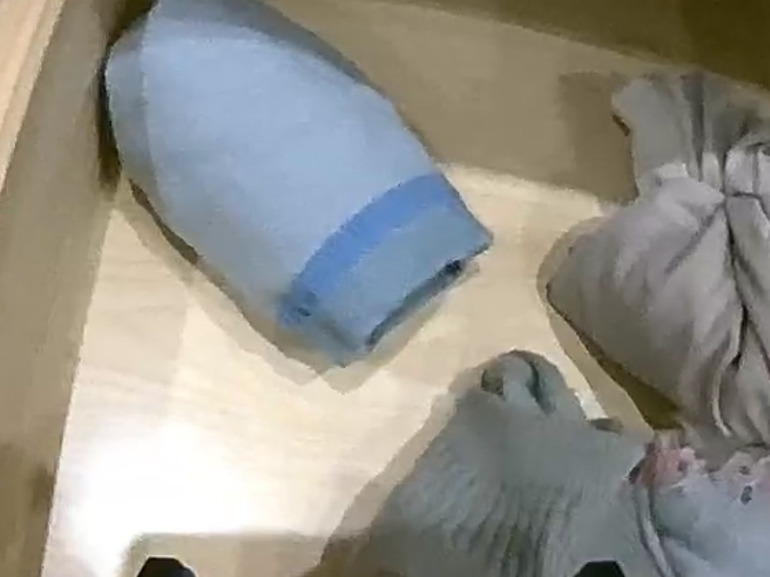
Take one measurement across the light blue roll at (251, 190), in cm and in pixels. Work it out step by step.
True span ~ 6.0 cm
Opposite edges: (187, 254), (365, 77)
Apparent span = sqrt((365 - 187)**2 + (254 - 77)**2) = 251 px
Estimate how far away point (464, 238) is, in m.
0.199
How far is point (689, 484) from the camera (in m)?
0.191
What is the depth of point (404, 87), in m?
0.240
